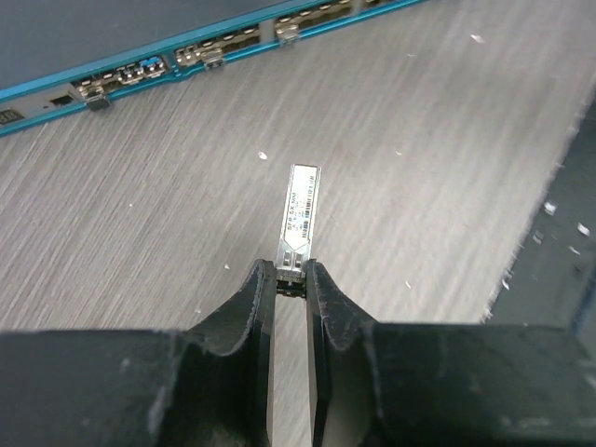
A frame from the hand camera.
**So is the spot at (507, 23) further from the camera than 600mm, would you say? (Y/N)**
N

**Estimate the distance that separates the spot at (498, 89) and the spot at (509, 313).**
Around 165mm.

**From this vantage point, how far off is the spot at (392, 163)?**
I'd estimate 261mm.

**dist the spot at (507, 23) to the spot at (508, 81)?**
roughly 47mm

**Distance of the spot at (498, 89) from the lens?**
It's about 272mm away.

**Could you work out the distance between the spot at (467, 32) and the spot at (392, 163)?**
It comes to 121mm.

